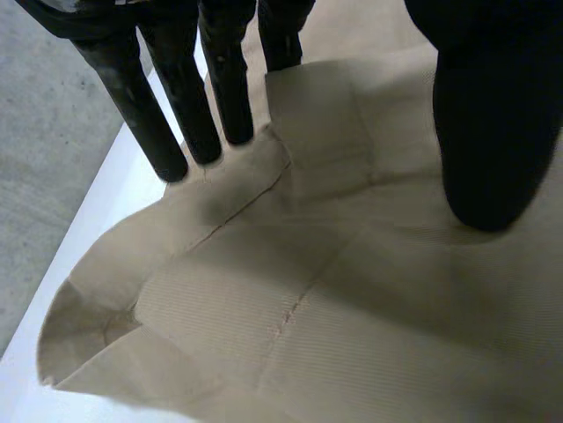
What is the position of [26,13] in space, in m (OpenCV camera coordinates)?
(-0.370, -0.291, 0.497)

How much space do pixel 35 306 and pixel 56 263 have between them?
55 mm

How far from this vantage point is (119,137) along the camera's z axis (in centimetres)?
54.6

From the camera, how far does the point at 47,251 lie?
474mm

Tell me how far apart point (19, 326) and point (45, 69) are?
363 mm

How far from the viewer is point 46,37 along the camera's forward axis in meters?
0.51

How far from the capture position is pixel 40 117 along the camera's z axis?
0.49 metres

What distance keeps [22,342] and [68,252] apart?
0.11 meters

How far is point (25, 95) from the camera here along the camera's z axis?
48.2 cm

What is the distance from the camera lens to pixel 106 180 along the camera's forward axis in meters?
0.46

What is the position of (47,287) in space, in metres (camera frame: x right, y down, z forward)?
(-0.292, 0.091, 0.425)

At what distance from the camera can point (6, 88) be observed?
0.47 metres

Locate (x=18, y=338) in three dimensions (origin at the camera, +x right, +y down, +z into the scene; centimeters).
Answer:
(-31.1, 14.7, 40.4)

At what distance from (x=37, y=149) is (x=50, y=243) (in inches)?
5.30

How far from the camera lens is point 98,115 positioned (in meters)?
0.55

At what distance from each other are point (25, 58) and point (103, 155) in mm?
163

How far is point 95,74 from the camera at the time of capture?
1.822 ft
